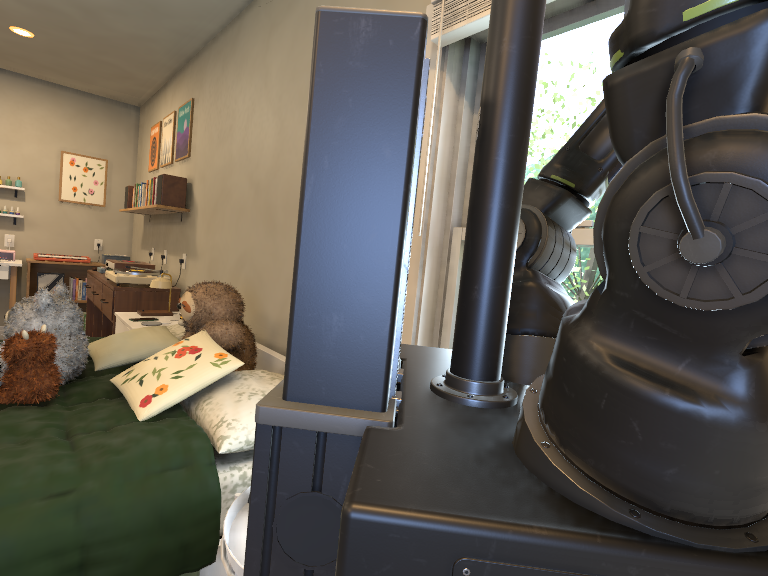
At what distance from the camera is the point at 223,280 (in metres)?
2.496

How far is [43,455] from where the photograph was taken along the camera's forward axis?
0.940 meters

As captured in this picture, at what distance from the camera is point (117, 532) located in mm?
900

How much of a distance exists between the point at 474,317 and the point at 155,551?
0.989 meters

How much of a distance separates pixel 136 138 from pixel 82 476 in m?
4.466

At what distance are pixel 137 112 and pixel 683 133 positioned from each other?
5.306m

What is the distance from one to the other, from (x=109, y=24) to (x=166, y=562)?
3.202 m

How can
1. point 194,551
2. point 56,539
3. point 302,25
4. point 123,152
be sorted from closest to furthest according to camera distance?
point 56,539
point 194,551
point 302,25
point 123,152

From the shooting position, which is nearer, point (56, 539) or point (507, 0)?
point (507, 0)

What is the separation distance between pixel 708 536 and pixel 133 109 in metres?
5.375

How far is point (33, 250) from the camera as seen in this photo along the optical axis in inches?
156.24

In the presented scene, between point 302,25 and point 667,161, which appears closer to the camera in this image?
point 667,161

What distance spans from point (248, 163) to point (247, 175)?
0.065 metres

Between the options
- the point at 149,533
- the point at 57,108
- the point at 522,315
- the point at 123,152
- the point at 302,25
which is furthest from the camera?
the point at 123,152

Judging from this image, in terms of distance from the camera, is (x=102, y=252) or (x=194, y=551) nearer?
(x=194, y=551)

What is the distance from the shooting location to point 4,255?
3.741 metres

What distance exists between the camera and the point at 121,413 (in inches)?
47.49

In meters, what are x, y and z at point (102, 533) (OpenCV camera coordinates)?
(-0.597, 0.520, 0.886)

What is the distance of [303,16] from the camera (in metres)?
1.878

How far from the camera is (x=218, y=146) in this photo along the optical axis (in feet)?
8.629

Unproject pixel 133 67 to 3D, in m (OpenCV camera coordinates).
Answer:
(-2.025, -1.783, 3.380)

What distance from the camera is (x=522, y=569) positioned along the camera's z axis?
0.211 metres

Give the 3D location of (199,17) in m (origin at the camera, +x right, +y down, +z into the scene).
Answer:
(-1.115, -1.635, 2.528)
